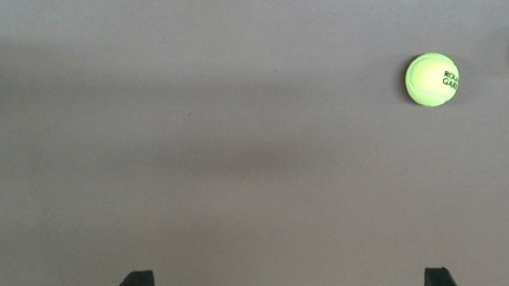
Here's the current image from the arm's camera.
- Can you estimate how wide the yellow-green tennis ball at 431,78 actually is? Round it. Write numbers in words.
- seven centimetres
